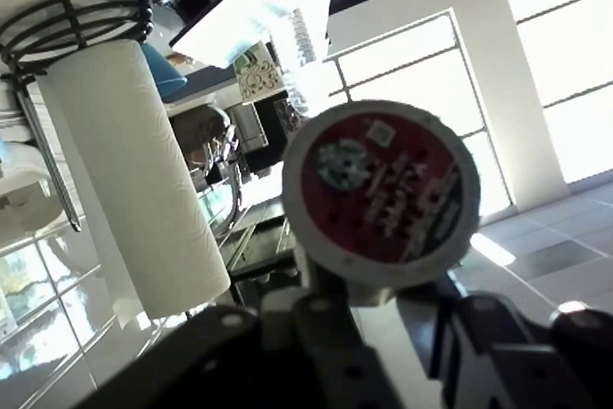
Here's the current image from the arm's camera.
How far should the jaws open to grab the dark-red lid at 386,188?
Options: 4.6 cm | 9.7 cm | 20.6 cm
4.6 cm
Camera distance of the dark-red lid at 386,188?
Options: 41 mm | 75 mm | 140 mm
140 mm
